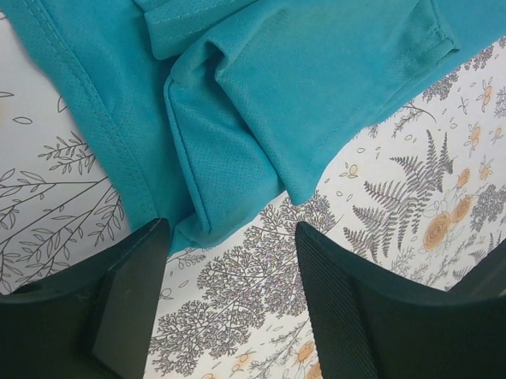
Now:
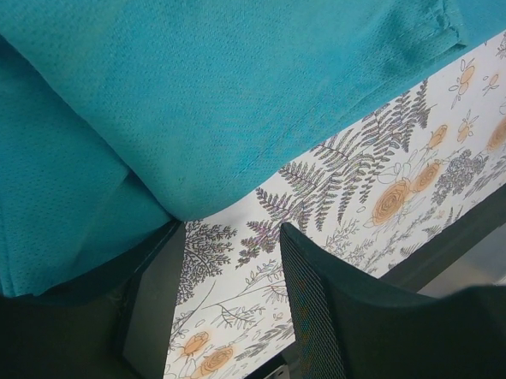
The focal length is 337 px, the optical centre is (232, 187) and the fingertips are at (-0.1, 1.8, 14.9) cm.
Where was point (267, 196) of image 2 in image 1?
[350, 232]
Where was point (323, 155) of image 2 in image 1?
[383, 201]
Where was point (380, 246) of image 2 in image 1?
[434, 270]
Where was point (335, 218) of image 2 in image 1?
[396, 246]
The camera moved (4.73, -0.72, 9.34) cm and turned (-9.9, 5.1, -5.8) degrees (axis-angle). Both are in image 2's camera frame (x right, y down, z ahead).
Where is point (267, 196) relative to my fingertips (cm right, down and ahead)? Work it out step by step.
Match in image 1: (350, 232)
Lens distortion: small
With the camera's turn undone = (350, 232) rotated by (9.9, -5.1, 5.8) degrees = (314, 183)
Parallax in x = 314 - 267 = 47 px
Pixels from centre = 314 - 232 = 82 px
Depth = (focal length * move right - pixels from centre * move ahead) / parallax = (337 * 4.73 - 82 * 9.34) / 47 = (1594.01 - 765.88) / 47 = 828.13 / 47 = 17.6 cm
Right of the camera = (x - centre x) * depth / focal length = (267 - 232) * 17.6 / 337 = 1.8 cm
Down from the camera = (y - centre y) * depth / focal length = (196 - 187) * 17.6 / 337 = 0.5 cm
From the fingertips = (right, down, depth) - fingertips = (1.8, 0.5, 17.6) - (-0.1, 1.8, 14.9) = (1.9, -1.3, 2.7) cm
Between the fingers? no
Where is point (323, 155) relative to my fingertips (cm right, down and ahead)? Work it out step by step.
Match in image 1: (383, 201)
Lens distortion: small
With the camera's turn undone = (383, 201) rotated by (9.9, -5.1, 5.8) degrees = (350, 156)
Parallax in x = 350 - 323 = 27 px
Pixels from centre = 350 - 232 = 118 px
Depth = (focal length * move right - pixels from centre * move ahead) / parallax = (337 * 4.73 - 118 * 9.34) / 27 = (1594.01 - 1102.12) / 27 = 491.89 / 27 = 18.2 cm
Right of the camera = (x - centre x) * depth / focal length = (323 - 232) * 18.2 / 337 = 4.9 cm
Down from the camera = (y - centre y) * depth / focal length = (155 - 187) * 18.2 / 337 = -1.7 cm
From the fingertips = (right, down, depth) - fingertips = (4.9, -1.7, 18.2) - (-0.1, 1.8, 14.9) = (5.0, -3.5, 3.3) cm
Between the fingers? no
